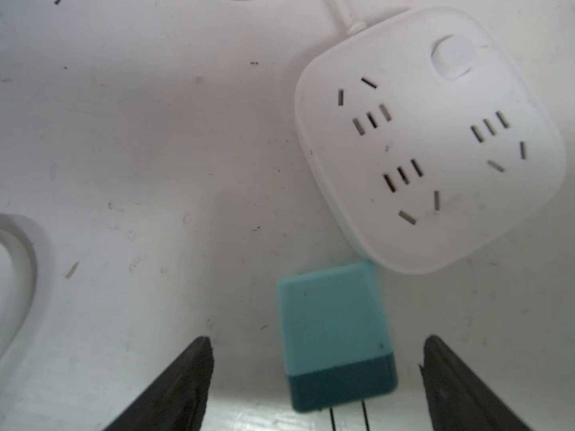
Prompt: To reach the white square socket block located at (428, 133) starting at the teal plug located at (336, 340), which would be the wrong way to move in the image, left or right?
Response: Left.

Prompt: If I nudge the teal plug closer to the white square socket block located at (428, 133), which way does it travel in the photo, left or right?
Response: Right.

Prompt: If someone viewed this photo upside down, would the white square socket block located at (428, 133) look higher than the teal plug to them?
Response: No.

